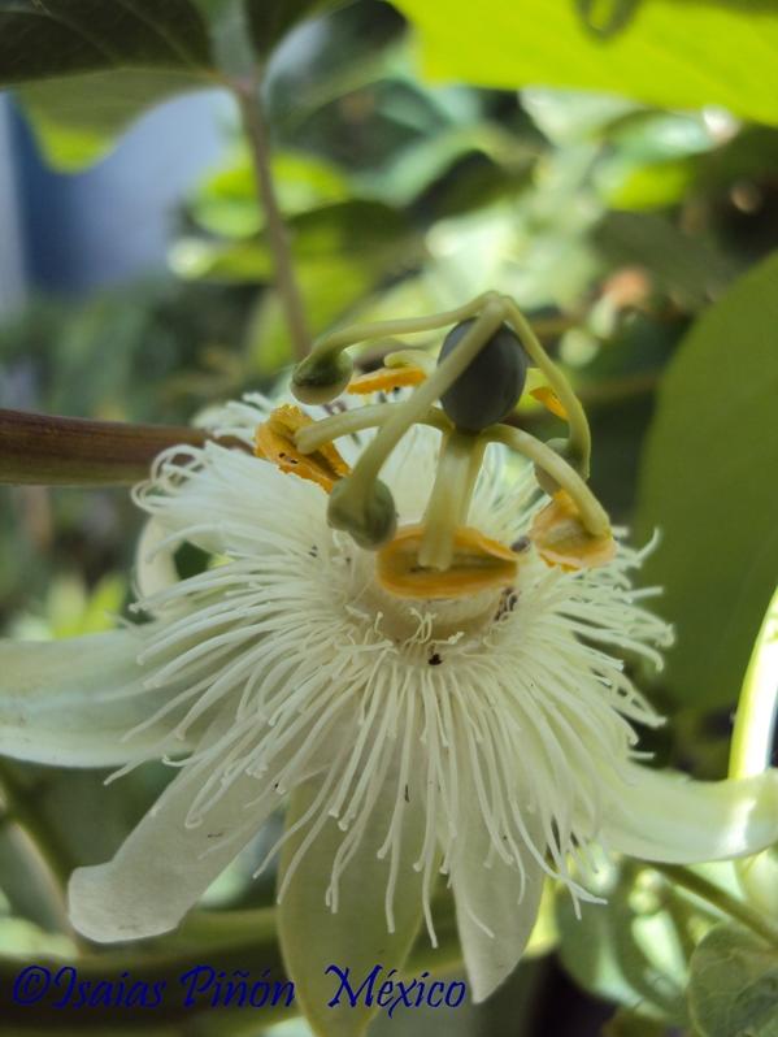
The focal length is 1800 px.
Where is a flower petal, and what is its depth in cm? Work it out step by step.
Location: (355, 905)
Edge pixels: (321, 1035), (394, 772)
Size in the image = sqrt((394 - 321)**2 + (1035 - 772)**2) = 273 px
True size ~ 1.6 cm
Depth = focal length * true size / size in the image = 1800 * 1.6 / 273 = 10.5 cm
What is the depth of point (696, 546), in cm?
13.3
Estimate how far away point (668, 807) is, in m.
0.110
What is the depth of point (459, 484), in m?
0.101
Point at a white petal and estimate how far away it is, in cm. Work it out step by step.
Location: (492, 902)
Edge pixels: (469, 782), (498, 985)
Size in the image = sqrt((498 - 469)**2 + (985 - 782)**2) = 205 px
True size ~ 1.2 cm
Depth = focal length * true size / size in the image = 1800 * 1.2 / 205 = 10.5 cm
